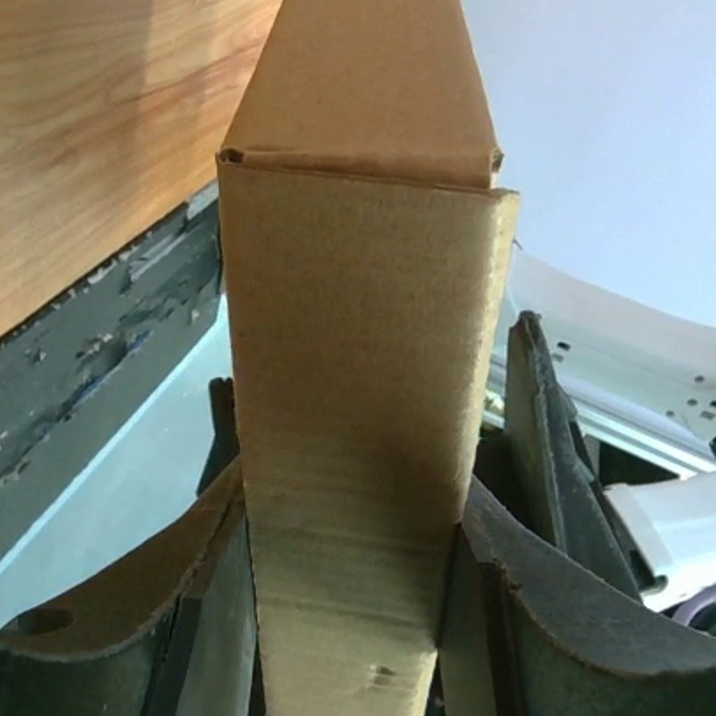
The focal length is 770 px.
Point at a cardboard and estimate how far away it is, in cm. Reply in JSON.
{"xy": [371, 219], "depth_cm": 7.9}
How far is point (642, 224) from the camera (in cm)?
76.7
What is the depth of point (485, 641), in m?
0.080
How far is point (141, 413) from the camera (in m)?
0.437
